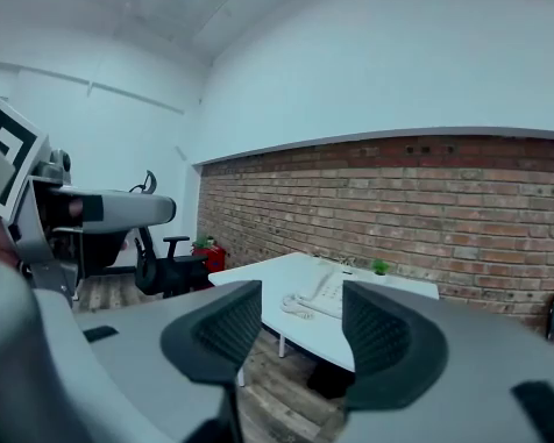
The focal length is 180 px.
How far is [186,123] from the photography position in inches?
79.65

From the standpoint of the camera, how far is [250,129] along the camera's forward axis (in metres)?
1.24

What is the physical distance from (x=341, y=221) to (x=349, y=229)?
0.210 feet

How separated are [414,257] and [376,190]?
1.220ft

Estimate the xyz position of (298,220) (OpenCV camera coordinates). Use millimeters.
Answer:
(136, -6, 1117)

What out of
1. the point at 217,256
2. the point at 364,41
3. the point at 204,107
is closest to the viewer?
the point at 364,41

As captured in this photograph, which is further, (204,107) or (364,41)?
(204,107)

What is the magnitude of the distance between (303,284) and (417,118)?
830 millimetres

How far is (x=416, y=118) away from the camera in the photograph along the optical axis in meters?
0.50

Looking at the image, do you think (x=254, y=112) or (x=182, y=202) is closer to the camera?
(x=254, y=112)

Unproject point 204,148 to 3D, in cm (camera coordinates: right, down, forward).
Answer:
(-83.8, -80.0, 182.9)

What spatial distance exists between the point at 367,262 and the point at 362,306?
0.84 meters

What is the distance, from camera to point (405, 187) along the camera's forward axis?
0.67 meters

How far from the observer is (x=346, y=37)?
65.3cm

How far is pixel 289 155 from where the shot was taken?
115.8 cm

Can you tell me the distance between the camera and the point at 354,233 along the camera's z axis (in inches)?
33.95

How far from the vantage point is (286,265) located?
875mm

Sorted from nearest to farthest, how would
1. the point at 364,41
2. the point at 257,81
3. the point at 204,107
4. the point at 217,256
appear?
the point at 364,41, the point at 257,81, the point at 217,256, the point at 204,107

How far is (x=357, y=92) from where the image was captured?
2.175 ft

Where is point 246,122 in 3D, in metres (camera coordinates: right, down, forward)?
(-0.267, -0.787, 1.282)

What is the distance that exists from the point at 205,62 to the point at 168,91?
0.76m

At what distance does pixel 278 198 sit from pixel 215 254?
878 millimetres
